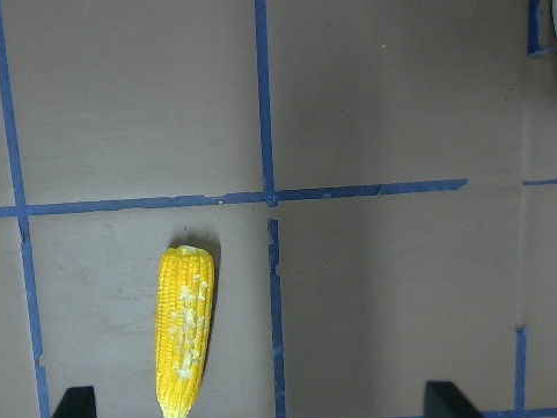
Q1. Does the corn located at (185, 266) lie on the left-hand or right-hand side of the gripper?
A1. Left

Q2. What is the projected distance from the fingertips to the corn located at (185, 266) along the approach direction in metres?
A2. Approximately 0.319 metres

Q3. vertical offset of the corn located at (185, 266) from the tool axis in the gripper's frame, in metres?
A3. 0.032 metres down

